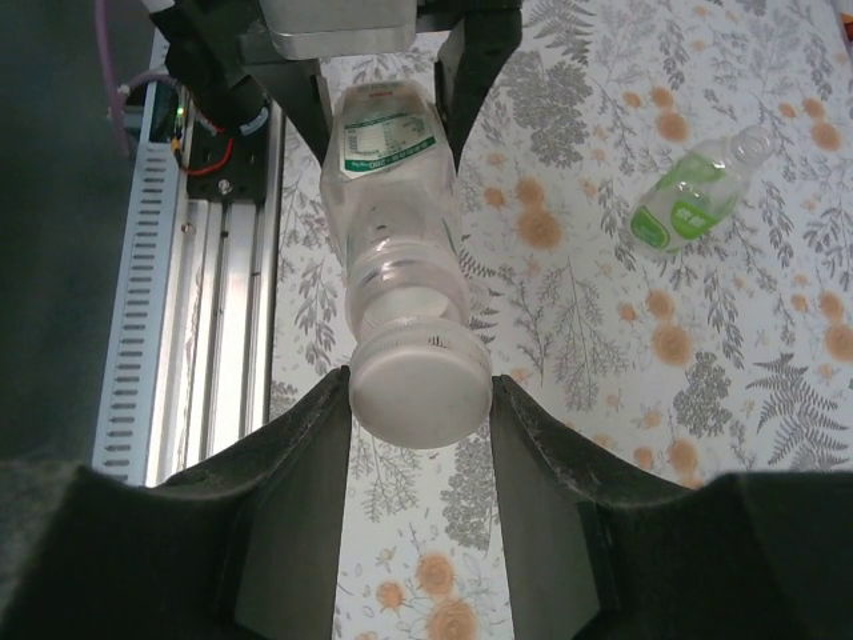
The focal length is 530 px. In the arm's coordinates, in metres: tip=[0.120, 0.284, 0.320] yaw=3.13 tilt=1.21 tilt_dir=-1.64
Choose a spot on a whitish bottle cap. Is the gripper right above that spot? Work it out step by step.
Whitish bottle cap: at (416, 384)
Where the gripper would land: (422, 385)
Error right in the picture ~ -0.003 m
Error up in the picture ~ -0.003 m
Picture right, in the arm's axes = (cos(yaw), sin(yaw)) = (cos(3.13), sin(3.13)) = (-1.000, 0.012)
Picture up, in the arm's axes = (-sin(yaw), cos(yaw)) = (-0.012, -1.000)
Move = error right * picture right + error up * picture up = -0.003 * (-1.000, 0.012) + (-0.003) * (-0.012, -1.000) = (0.003, 0.003) m
Target = tip + move = (0.120, 0.284) + (0.003, 0.003) = (0.123, 0.287) m
Distance to move = sqrt(0.003**2 + 0.003**2) = 0.004 m
Lined up (within 0.02 m)? 0.004 < 0.02, so yes
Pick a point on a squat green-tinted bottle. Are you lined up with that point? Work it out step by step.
Squat green-tinted bottle: at (693, 200)
Where the gripper would land: (422, 385)
Error right in the picture ~ 0.260 m
Error up in the picture ~ 0.211 m
Picture right, in the arm's axes = (cos(yaw), sin(yaw)) = (cos(3.13), sin(3.13)) = (-1.000, 0.012)
Picture up, in the arm's axes = (-sin(yaw), cos(yaw)) = (-0.012, -1.000)
Move = error right * picture right + error up * picture up = 0.260 * (-1.000, 0.012) + 0.211 * (-0.012, -1.000) = (-0.263, -0.208) m
Target = tip + move = (0.120, 0.284) + (-0.263, -0.208) = (-0.143, 0.076) m
Distance to move = sqrt((-0.263)**2 + (-0.208)**2) = 0.335 m
Lined up (within 0.02 m)? 0.335 >= 0.02, so no
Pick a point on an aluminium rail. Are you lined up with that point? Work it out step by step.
Aluminium rail: at (200, 267)
Where the gripper would land: (422, 385)
Error right in the picture ~ -0.158 m
Error up in the picture ~ 0.164 m
Picture right, in the arm's axes = (cos(yaw), sin(yaw)) = (cos(3.13), sin(3.13)) = (-1.000, 0.012)
Picture up, in the arm's axes = (-sin(yaw), cos(yaw)) = (-0.012, -1.000)
Move = error right * picture right + error up * picture up = -0.158 * (-1.000, 0.012) + 0.164 * (-0.012, -1.000) = (0.156, -0.166) m
Target = tip + move = (0.120, 0.284) + (0.156, -0.166) = (0.276, 0.118) m
Distance to move = sqrt(0.156**2 + (-0.166)**2) = 0.228 m
Lined up (within 0.02 m)? 0.228 >= 0.02, so no
